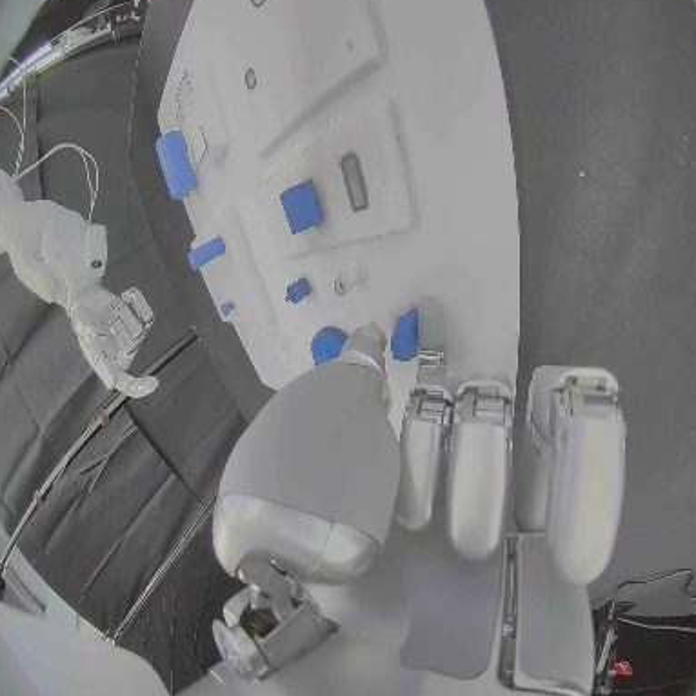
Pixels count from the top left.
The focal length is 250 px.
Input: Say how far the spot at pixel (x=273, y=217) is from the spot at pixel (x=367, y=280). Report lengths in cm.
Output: Approx. 8.4 centimetres.
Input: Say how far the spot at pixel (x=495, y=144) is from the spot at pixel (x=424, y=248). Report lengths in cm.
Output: Approx. 5.6 centimetres.
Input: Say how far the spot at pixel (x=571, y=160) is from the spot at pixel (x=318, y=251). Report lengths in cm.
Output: Approx. 15.7 centimetres.
